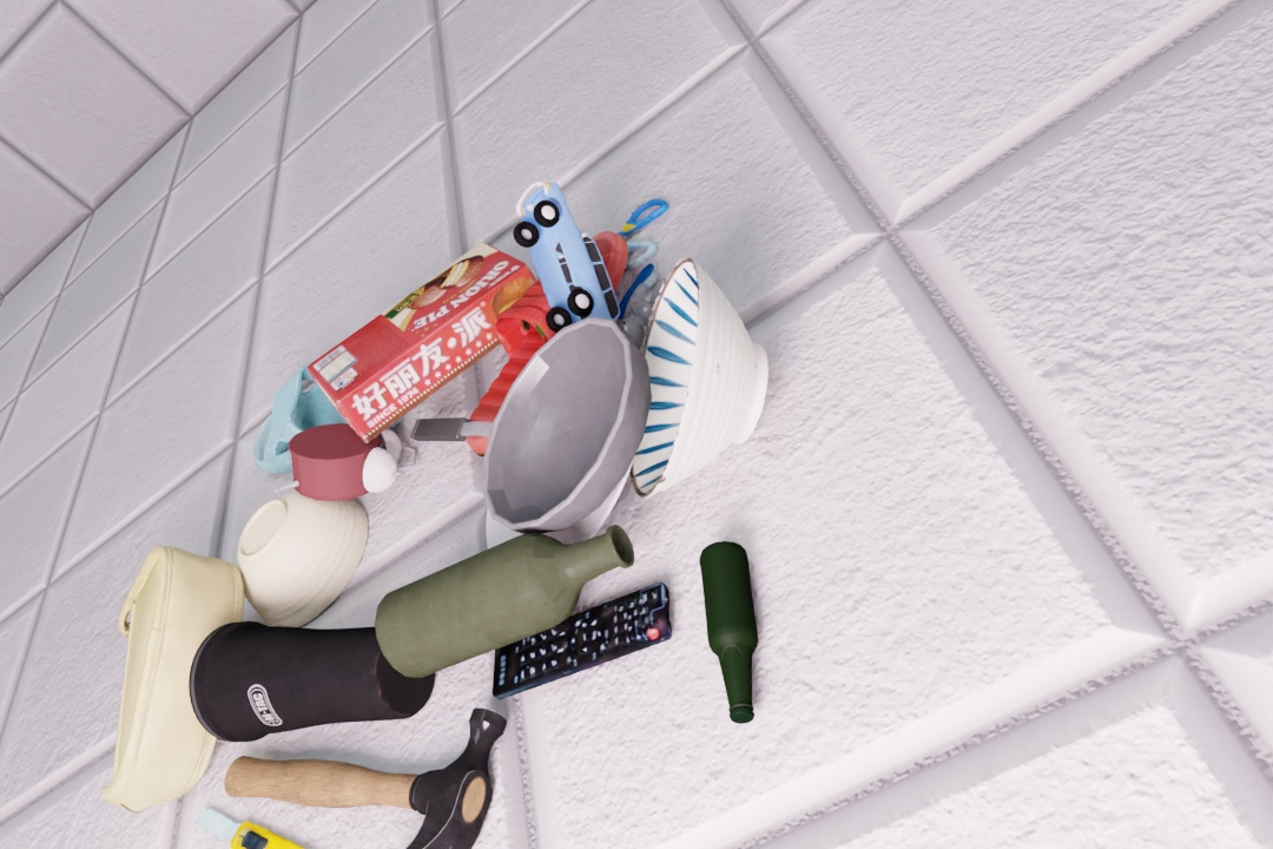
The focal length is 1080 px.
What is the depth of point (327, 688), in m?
0.864
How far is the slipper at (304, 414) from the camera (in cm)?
123.3
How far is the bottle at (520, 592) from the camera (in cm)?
80.0
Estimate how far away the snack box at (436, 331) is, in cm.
110.9
